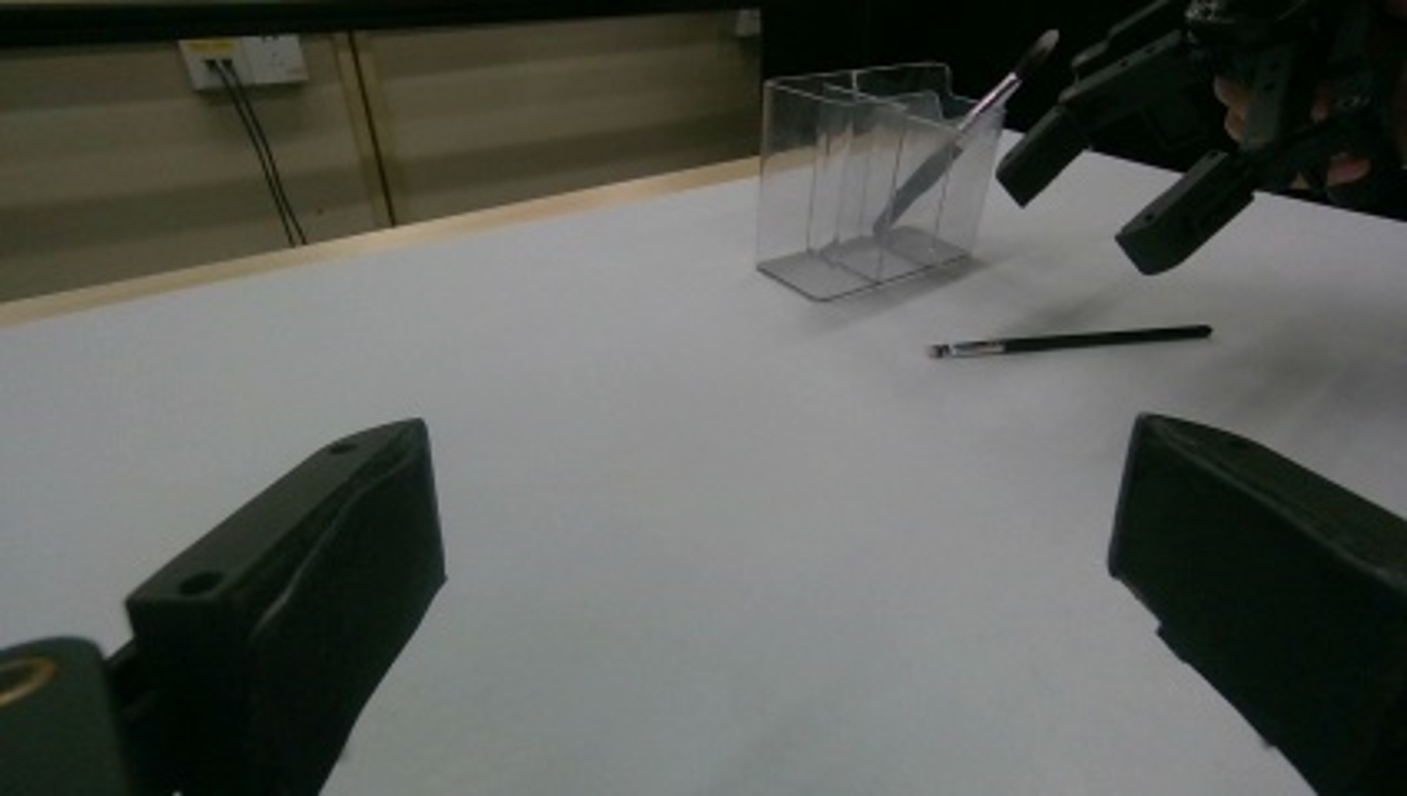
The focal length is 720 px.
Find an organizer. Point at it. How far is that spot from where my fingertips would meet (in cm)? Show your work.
Where the fingertips would meet: at (765, 446), depth: about 11.4 cm
Organizer: at (877, 144), depth: about 34.2 cm
Ahead = object depth - fingertip depth = 34.2 - 11.4 = 22.8 cm
Right of the fingertips: about 7.3 cm
Down from the fingertips: about -12.9 cm
Straight-line distance = sqrt(ahead^2 + right^2 + down^2) = sqrt(22.8^2 + 7.3^2 + (-12.9)^2) = 27.2 cm
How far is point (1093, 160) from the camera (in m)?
0.610
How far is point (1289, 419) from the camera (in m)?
0.298
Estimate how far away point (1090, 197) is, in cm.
52.9
